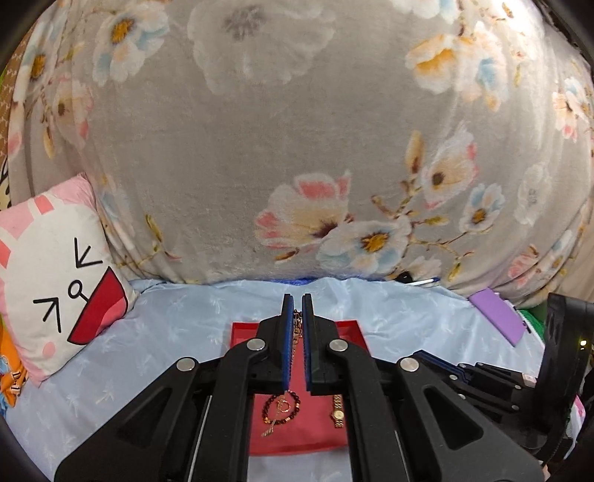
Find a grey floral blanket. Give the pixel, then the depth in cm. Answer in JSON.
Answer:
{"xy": [297, 148], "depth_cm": 34.6}

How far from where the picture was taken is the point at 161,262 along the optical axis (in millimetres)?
465

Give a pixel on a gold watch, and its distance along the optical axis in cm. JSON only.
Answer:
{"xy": [337, 410], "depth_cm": 29.1}

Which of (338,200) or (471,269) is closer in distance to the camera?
(338,200)

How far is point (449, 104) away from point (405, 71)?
0.353 feet

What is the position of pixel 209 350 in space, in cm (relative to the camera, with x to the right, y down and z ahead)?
(-16.4, 20.5, 36.6)

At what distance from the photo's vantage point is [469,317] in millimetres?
494

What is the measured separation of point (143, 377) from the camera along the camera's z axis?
280 mm

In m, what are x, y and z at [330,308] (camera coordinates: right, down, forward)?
(0.070, 0.143, 0.466)

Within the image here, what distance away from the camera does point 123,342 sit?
320mm

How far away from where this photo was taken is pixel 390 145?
350 millimetres

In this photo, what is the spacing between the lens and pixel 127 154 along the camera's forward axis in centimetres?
30.5

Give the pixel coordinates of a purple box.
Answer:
(498, 319)

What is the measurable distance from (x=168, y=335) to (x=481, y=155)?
75.3 centimetres

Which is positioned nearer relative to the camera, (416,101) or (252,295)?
(416,101)

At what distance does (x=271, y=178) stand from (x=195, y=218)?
0.556 ft

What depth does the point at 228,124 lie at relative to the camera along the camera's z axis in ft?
1.01

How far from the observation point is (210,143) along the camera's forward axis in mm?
324

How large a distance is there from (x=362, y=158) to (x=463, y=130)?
234mm

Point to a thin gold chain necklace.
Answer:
(296,330)

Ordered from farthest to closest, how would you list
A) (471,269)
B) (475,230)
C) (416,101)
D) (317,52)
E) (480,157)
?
(471,269)
(475,230)
(480,157)
(416,101)
(317,52)

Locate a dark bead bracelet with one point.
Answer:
(281, 407)
